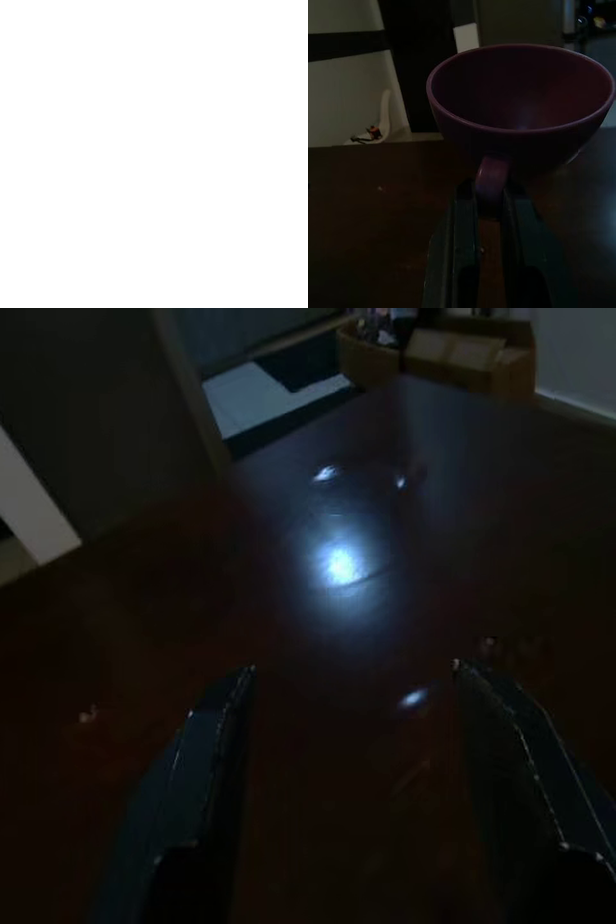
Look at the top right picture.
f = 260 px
distance from the cup located at x=522, y=95 to the handle located at x=491, y=179 is roughly 0.09 m
Out of the handle located at x=491, y=179 and the cup located at x=522, y=95, closest to the camera is the handle.
To grasp the cup located at x=522, y=95, the gripper must open about 0.08 m.
